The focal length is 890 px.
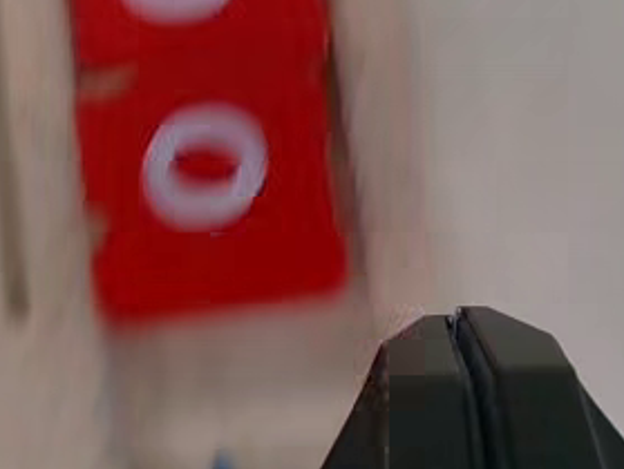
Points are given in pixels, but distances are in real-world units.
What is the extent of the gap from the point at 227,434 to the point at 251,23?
0.050 metres

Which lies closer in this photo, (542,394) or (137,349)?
(542,394)

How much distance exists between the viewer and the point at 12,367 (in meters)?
0.108

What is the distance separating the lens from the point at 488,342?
0.271ft

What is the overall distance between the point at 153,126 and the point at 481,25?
0.165 ft

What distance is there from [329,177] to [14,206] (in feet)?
0.123

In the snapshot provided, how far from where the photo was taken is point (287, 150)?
107 mm

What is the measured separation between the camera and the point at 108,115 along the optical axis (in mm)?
109

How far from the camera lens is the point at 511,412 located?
0.229 ft

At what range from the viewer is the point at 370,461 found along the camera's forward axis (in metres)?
0.069

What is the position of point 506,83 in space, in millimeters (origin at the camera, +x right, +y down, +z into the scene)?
(28, -22, 126)

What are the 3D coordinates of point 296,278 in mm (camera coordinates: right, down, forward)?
(-2, 5, 105)

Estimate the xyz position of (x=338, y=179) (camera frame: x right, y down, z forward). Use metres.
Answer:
(0.004, -0.007, 0.111)

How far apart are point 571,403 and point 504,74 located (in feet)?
0.218

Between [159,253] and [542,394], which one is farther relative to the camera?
[159,253]

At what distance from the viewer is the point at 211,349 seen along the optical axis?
110 mm

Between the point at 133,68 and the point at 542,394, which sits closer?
the point at 542,394

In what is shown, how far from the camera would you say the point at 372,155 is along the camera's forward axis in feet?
0.368

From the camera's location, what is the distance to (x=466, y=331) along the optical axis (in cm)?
8.7

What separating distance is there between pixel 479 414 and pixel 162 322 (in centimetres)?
4.8
